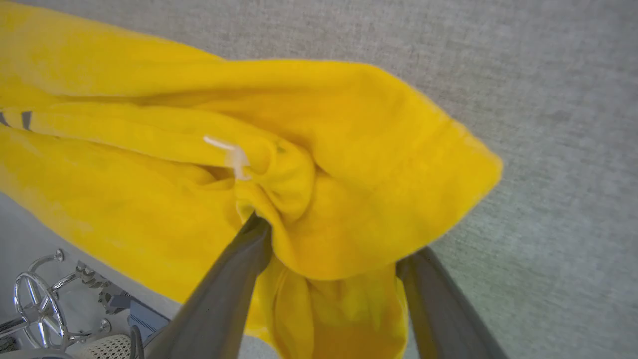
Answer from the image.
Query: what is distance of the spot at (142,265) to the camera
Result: about 0.127 meters
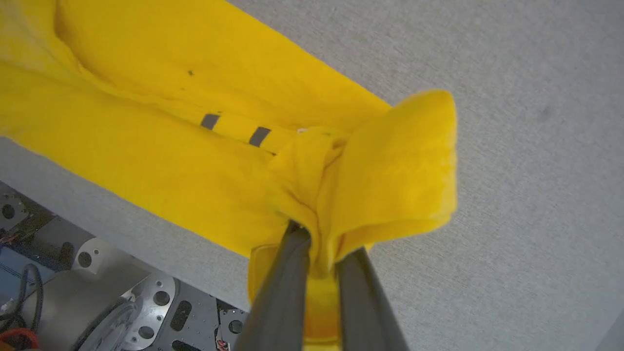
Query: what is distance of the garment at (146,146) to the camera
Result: about 0.154 meters
